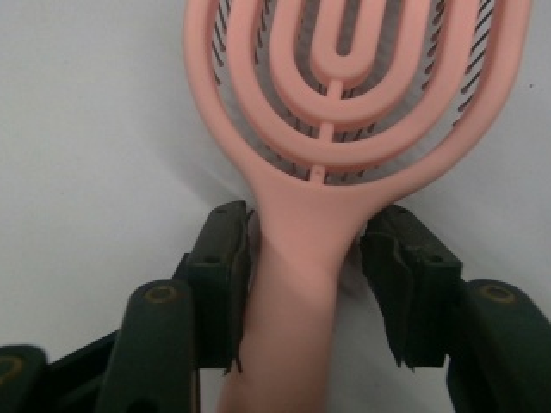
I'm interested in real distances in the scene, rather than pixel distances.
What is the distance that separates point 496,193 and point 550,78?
1.65 inches

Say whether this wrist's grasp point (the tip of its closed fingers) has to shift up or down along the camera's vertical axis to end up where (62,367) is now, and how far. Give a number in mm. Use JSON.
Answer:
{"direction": "down", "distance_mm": 17}

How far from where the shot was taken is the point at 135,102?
0.367 ft

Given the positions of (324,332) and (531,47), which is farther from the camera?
(531,47)

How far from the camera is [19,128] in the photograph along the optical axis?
11.0cm

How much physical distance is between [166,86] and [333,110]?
0.206 ft

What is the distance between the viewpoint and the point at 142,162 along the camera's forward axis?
0.361 ft

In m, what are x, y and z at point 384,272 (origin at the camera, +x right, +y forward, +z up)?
(0.024, 0.081, -0.014)

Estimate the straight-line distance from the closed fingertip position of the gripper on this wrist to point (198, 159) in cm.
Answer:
3.9

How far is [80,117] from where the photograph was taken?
4.36 inches

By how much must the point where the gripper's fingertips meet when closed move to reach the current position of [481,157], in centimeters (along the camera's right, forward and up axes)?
(5.4, 0.2, 2.4)

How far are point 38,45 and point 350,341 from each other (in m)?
0.128

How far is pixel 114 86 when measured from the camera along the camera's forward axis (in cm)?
11.2

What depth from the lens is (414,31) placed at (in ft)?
0.228

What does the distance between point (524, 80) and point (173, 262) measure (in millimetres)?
122

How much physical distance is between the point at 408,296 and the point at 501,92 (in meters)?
0.041

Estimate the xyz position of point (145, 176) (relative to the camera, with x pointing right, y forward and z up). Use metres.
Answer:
(-0.038, 0.110, 0.009)

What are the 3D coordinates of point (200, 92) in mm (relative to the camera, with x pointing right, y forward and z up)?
(-15, 74, 23)

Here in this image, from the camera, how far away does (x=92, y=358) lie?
0.199 feet

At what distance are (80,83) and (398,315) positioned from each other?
10.9cm

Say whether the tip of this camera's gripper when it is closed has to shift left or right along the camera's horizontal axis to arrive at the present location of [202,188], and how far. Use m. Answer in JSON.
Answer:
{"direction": "left", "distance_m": 0.031}

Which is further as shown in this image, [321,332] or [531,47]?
[531,47]

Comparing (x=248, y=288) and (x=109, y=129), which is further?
(x=109, y=129)

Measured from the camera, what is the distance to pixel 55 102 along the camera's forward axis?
111 mm

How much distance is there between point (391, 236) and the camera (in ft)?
0.258
